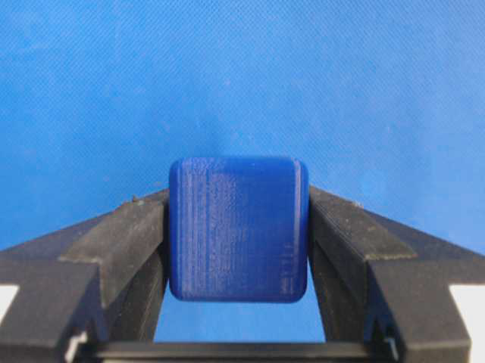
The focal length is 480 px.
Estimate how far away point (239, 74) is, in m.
0.21
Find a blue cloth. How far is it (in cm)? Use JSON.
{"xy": [364, 90], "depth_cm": 20.6}
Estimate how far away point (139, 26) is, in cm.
20.5
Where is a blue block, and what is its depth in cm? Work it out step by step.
Location: (239, 208)
Opposite edges: (239, 157), (239, 301)
Size in the image = 301 - 157 = 144 px
Actual size ≈ 3.8 cm
Depth = focal length × actual size / size in the image = 480 × 3.8 / 144 = 12.7 cm
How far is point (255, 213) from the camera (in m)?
0.13
